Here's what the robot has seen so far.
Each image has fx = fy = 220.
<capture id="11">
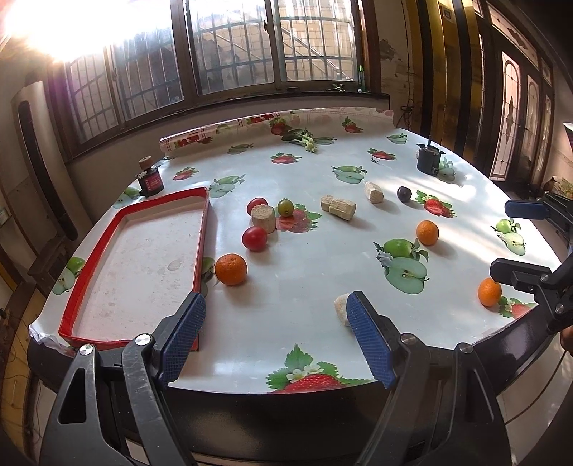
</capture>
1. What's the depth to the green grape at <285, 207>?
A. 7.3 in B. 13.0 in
B
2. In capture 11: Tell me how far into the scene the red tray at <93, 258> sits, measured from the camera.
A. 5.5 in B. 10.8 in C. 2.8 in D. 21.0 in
B
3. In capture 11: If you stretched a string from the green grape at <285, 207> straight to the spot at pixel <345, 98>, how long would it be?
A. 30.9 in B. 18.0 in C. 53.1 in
C
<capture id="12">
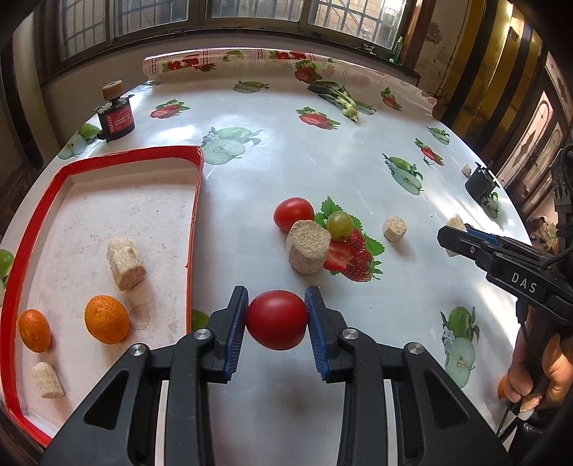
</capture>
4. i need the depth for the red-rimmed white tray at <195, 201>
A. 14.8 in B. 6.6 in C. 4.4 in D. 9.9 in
B
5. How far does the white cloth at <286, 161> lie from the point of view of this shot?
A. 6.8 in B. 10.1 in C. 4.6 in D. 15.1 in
B
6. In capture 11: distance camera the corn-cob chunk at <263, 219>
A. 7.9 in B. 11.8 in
B
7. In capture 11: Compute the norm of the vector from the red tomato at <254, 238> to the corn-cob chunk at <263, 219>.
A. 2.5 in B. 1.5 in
B
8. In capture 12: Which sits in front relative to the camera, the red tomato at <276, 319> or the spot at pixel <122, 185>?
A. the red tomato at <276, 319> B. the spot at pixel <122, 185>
A
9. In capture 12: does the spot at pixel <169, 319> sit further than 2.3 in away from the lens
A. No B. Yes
B
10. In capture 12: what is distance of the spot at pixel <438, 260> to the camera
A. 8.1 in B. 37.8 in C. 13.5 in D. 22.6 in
A
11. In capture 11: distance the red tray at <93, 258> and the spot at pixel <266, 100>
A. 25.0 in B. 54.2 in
B
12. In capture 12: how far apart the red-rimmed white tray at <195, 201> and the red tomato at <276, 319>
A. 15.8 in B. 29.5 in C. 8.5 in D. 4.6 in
D
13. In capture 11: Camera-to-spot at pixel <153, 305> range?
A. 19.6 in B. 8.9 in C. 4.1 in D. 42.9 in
B
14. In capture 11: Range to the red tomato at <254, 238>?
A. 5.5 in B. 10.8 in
B
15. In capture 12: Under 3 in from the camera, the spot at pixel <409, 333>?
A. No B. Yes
A
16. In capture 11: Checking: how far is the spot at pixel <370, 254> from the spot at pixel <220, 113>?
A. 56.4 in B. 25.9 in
A
